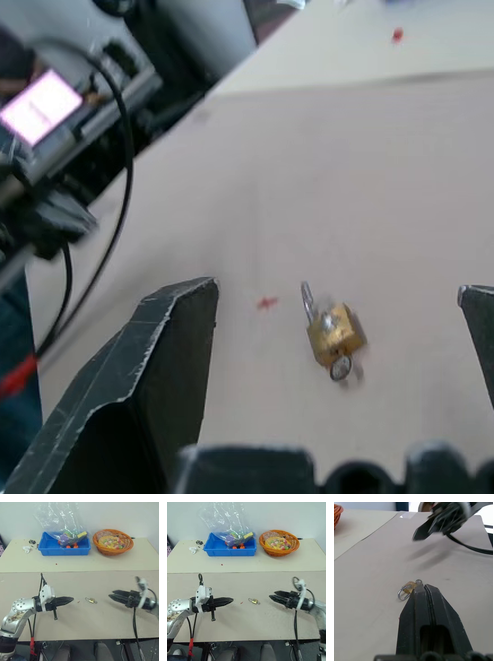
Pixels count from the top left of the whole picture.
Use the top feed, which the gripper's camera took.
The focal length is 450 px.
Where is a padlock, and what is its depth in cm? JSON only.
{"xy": [332, 327], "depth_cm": 20.7}
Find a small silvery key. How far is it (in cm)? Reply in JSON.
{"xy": [340, 368], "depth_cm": 19.8}
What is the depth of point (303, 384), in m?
0.20
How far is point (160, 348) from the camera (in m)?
0.07
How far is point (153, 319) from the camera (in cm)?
7.1
